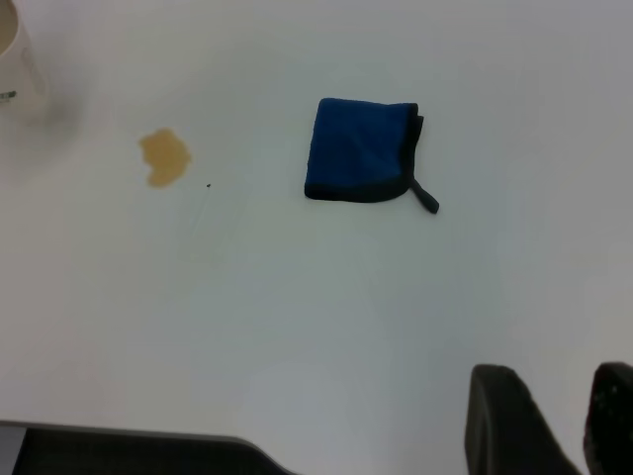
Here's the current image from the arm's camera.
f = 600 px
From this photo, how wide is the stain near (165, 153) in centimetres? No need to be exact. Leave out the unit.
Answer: 4
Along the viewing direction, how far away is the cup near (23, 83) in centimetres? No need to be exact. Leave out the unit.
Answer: 55
